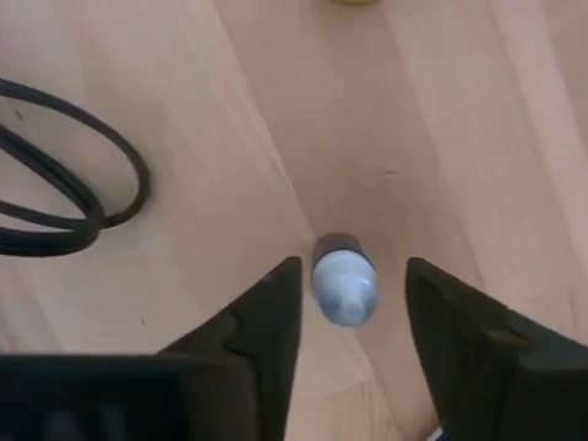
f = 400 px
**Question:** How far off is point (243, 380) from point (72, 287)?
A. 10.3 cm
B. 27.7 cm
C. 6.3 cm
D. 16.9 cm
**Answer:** A

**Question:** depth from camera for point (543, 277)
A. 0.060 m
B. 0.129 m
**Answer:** B

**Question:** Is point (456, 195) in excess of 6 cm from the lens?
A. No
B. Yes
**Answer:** B

